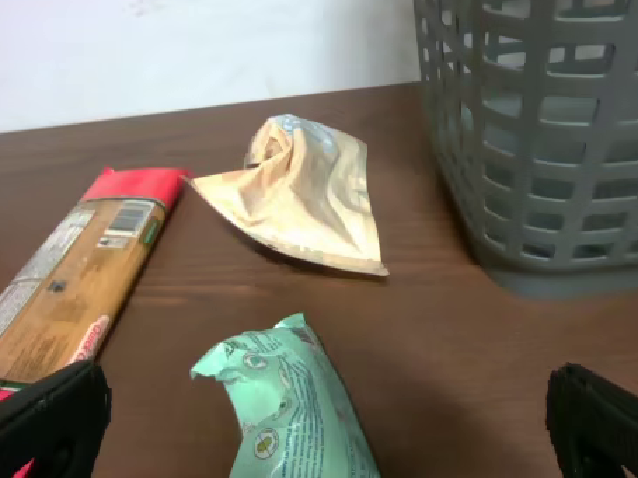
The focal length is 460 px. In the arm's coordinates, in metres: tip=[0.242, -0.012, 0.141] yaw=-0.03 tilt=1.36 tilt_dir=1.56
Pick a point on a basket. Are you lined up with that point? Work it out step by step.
Basket: pixel (598, 70)
Going straight down, the gripper lands: below the picture
Offset right in the picture ≈ 0.118 m
Offset up in the picture ≈ 0.139 m
Picture right, in the arm's axes = (cos(yaw), sin(yaw)) = (cos(-0.03), sin(-0.03)) = (1.000, -0.030)
Picture up, in the arm's axes = (-sin(yaw), cos(yaw)) = (0.030, 1.000)
Move = offset right · picture right + offset up · picture up = 0.118 · (1.000, -0.030) + 0.139 · (0.030, 1.000) = (0.122, 0.135) m
Goal = tip + move = (0.242, -0.012) + (0.122, 0.135) = (0.364, 0.123) m
Distance to move = √(0.122² + 0.135²) = 0.182 m
Lined up (within 0.02 m)? 0.182 ≥ 0.02, so no
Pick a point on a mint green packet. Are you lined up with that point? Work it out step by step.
Mint green packet: pixel (302, 433)
Going straight down, the gripper lands: below the picture
Offset right in the picture ≈ -0.021 m
Offset up in the picture ≈ 0.045 m
Picture right, in the arm's axes = (cos(yaw), sin(yaw)) = (cos(-0.03), sin(-0.03)) = (1.000, -0.030)
Picture up, in the arm's axes = (-sin(yaw), cos(yaw)) = (0.030, 1.000)
Move = offset right · picture right + offset up · picture up = -0.021 · (1.000, -0.030) + 0.045 · (0.030, 1.000) = (-0.020, 0.046) m
Goal = tip + move = (0.242, -0.012) + (-0.020, 0.046) = (0.222, 0.034) m
Distance to move = √((-0.020)² + 0.046²) = 0.050 m
Lined up (within 0.02 m)? 0.050 ≥ 0.02, so no
